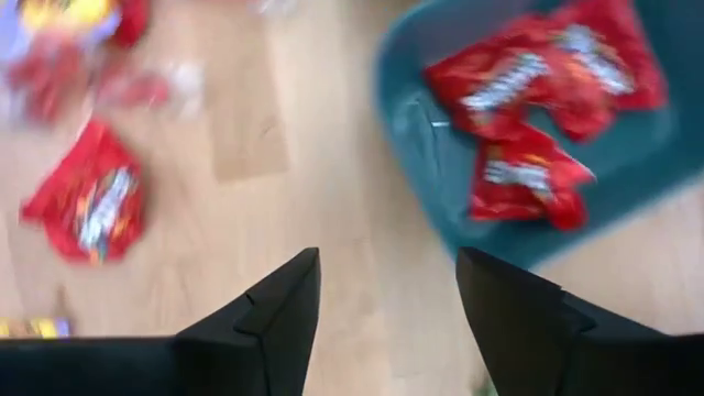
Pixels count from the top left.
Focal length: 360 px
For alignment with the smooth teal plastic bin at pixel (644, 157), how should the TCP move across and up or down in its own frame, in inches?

You'd go 7.1 inches right and 0.0 inches up.

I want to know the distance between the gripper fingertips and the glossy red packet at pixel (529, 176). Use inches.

About 5.4 inches.

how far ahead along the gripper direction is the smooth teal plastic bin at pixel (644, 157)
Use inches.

Roughly 5.1 inches.

